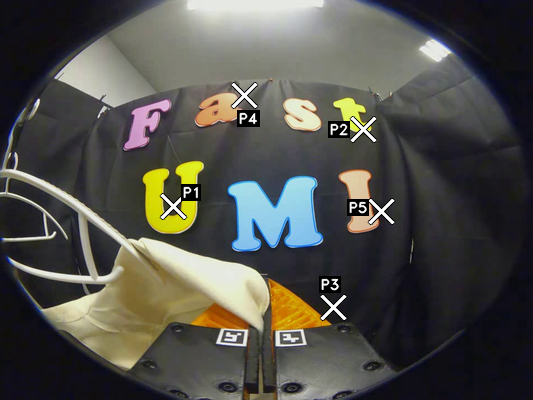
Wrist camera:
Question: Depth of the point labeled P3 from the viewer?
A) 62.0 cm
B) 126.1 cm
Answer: A) 62.0 cm

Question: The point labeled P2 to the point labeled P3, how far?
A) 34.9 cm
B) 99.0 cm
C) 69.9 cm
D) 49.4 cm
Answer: B) 99.0 cm

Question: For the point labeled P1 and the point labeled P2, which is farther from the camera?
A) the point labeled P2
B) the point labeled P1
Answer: A) the point labeled P2

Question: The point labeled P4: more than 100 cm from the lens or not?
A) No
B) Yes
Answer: A) No

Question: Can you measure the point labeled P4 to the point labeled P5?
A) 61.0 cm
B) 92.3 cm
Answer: B) 92.3 cm

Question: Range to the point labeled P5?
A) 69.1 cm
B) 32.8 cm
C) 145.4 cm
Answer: A) 69.1 cm

